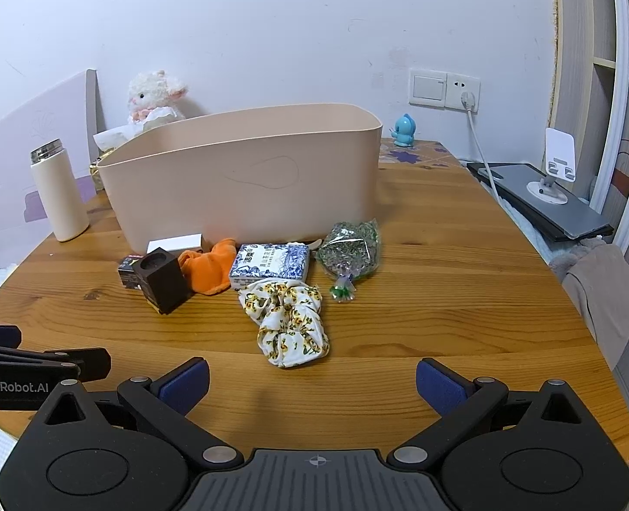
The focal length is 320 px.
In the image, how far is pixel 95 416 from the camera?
58 mm

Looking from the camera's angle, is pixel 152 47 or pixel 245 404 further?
pixel 152 47

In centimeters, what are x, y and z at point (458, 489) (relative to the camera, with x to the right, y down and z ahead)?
(2.5, 4.0, 4.1)

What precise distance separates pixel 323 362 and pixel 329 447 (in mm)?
64

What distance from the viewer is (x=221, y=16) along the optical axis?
58.0 cm

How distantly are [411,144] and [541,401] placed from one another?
26.83 inches

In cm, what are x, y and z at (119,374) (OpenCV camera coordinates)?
(-15.4, 8.9, 20.8)

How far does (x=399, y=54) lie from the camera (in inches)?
24.27

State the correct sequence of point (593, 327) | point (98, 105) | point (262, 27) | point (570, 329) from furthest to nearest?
point (98, 105) > point (262, 27) > point (593, 327) > point (570, 329)

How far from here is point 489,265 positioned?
0.301 metres

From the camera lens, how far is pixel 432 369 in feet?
0.378

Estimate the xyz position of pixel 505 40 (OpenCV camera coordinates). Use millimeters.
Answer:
(449, -532, 547)

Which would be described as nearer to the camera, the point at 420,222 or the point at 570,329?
the point at 570,329

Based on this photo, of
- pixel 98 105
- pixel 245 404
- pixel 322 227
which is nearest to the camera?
pixel 245 404

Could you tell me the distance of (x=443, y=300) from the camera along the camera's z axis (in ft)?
0.859

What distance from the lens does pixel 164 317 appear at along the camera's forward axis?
262 millimetres

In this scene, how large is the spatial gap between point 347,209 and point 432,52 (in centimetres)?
56.6

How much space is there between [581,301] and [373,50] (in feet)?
2.122

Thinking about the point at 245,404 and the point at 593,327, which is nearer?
the point at 245,404

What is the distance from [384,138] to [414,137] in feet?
0.261

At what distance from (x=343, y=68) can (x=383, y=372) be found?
675mm

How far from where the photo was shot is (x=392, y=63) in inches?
24.83

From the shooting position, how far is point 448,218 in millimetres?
387
